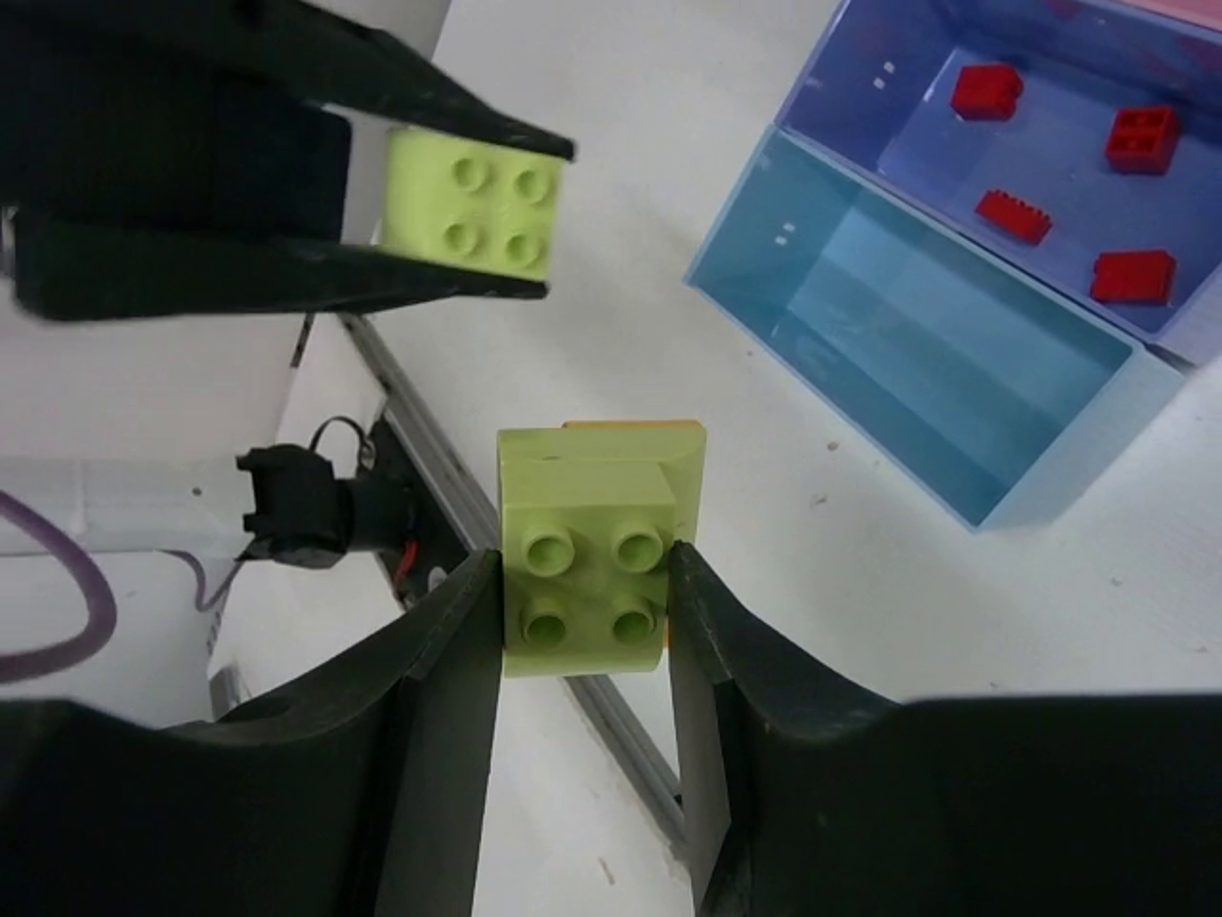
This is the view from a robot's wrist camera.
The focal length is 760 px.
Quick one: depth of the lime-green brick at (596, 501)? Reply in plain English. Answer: Looking through the camera, the lime-green brick at (596, 501) is about 5.4 inches away.
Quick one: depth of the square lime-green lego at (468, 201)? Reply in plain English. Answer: Looking through the camera, the square lime-green lego at (468, 201) is about 7.7 inches away.
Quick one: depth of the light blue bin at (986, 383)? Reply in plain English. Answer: Looking through the camera, the light blue bin at (986, 383) is about 12.2 inches away.
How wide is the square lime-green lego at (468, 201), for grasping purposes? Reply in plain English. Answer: The square lime-green lego at (468, 201) measures 1.2 inches across.
